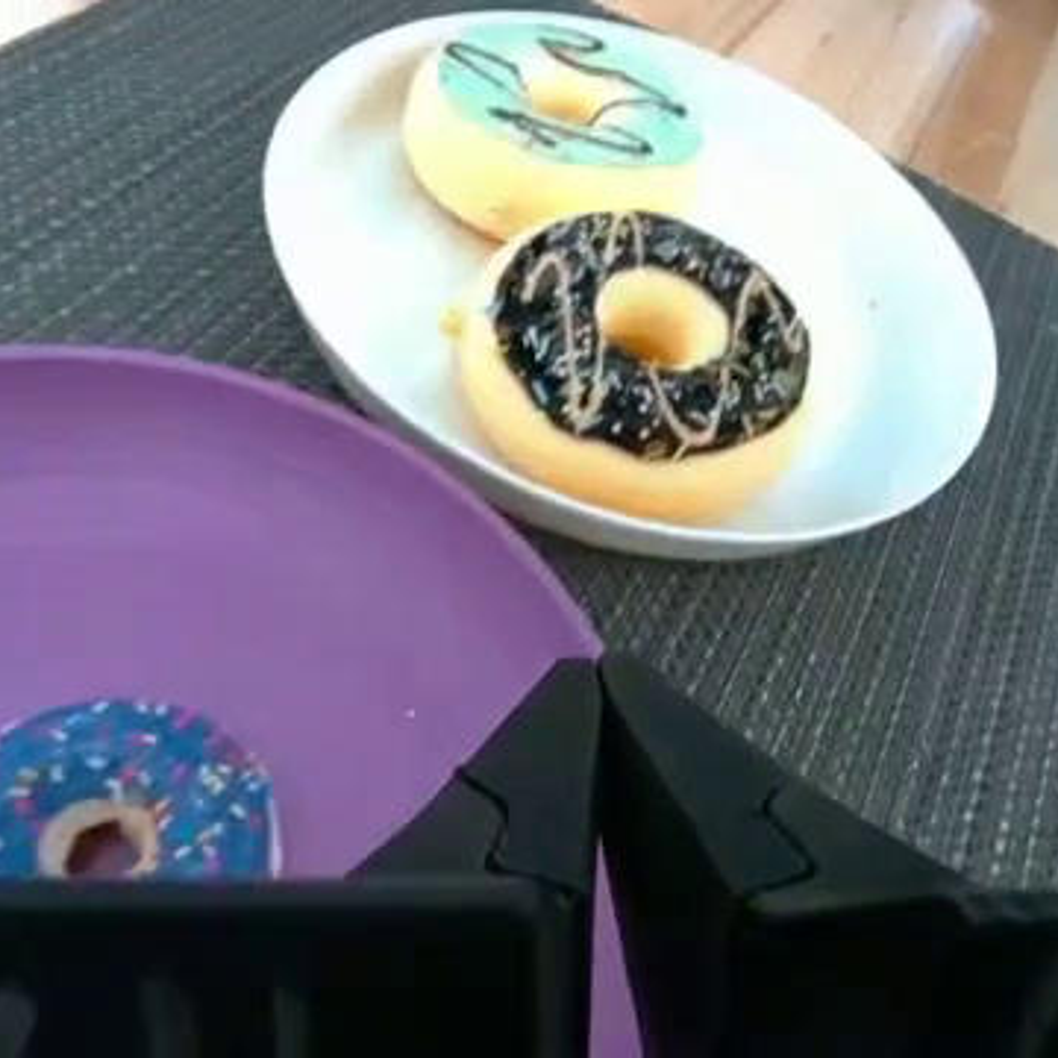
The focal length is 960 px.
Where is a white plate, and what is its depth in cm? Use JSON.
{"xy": [806, 201], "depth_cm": 30.0}
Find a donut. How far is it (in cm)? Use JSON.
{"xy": [551, 127], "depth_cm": 24.3}
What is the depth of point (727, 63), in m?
0.303
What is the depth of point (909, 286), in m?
0.278
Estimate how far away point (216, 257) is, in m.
0.238
